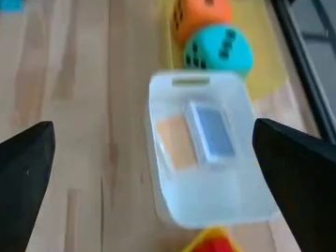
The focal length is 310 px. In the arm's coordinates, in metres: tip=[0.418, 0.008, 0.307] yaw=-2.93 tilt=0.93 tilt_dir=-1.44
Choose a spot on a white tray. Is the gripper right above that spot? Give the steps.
White tray: at (209, 198)
Going straight down, the gripper lands at: (110, 237)
Gap right in the picture: about 0.133 m
Gap up in the picture: about 0.051 m
Picture right, in the arm's axes = (cos(yaw), sin(yaw)) = (cos(-2.93), sin(-2.93)) = (-0.978, -0.210)
Picture up, in the arm's axes = (-sin(yaw), cos(yaw)) = (0.210, -0.978)
Move = gap right * picture right + gap up * picture up = 0.133 * (-0.978, -0.210) + 0.051 * (0.210, -0.978) = (-0.119, -0.078) m
Goal = tip + move = (0.418, 0.008) + (-0.119, -0.078) = (0.299, -0.070) m
Length of the move = sqrt((-0.119)^2 + (-0.078)^2) = 0.142 m
Lined up (within 0.02 m)? 0.142 >= 0.02, so no
